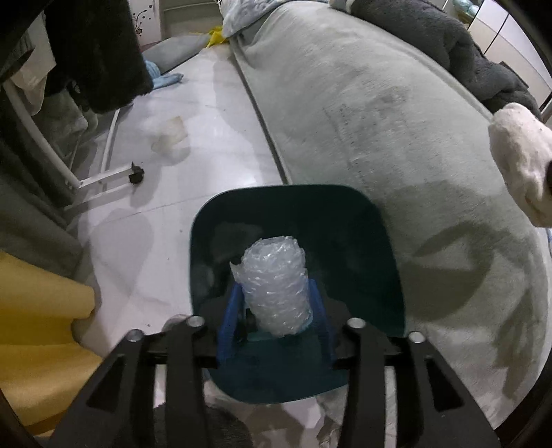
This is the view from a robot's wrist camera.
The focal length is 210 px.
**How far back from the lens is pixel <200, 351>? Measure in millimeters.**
63 mm.

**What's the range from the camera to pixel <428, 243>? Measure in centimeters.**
17.2 cm.

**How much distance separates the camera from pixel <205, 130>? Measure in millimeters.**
620 mm.

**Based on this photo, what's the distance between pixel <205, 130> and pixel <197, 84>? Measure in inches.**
13.3 in.

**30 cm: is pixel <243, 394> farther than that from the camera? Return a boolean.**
False

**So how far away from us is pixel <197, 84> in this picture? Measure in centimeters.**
72.1 cm.

